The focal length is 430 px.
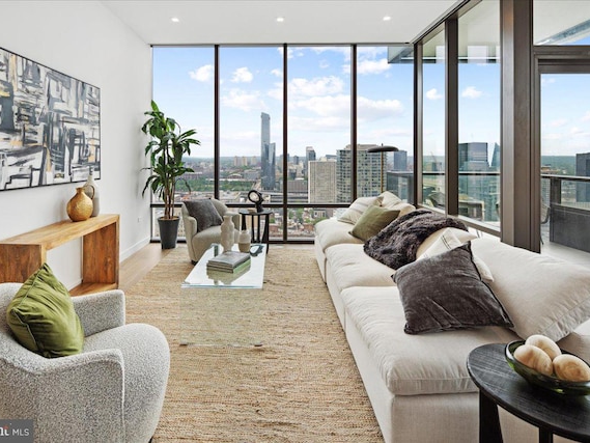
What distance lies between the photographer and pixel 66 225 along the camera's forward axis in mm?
3655

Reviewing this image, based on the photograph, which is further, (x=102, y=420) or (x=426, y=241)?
(x=426, y=241)

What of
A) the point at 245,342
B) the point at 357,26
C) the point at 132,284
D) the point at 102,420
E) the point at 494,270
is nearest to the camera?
the point at 102,420

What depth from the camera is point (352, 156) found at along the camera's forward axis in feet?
21.6

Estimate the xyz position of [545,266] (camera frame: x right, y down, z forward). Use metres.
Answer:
(1.17, 0.21, 2.02)

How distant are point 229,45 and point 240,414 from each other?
560cm

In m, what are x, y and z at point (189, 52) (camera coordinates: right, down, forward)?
(-1.59, -2.54, 6.50)

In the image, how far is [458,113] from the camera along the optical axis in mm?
4905

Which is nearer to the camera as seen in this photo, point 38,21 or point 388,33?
point 38,21

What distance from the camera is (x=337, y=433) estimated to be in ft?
6.49

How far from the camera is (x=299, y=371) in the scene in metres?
2.58

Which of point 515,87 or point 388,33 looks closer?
point 515,87

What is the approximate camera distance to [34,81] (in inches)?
132

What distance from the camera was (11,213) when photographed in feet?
10.3

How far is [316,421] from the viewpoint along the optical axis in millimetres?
2071

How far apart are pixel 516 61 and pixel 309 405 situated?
3.01 metres

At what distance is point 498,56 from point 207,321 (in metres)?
3.42

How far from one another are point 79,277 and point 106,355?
3.16m

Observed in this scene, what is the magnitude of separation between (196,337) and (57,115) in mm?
2280

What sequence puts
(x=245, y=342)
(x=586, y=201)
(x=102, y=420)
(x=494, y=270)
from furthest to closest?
1. (x=586, y=201)
2. (x=245, y=342)
3. (x=494, y=270)
4. (x=102, y=420)

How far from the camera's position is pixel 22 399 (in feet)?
4.64

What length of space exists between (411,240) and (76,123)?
3.20 meters

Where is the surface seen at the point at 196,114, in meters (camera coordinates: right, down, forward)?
(-1.49, -1.61, 6.53)
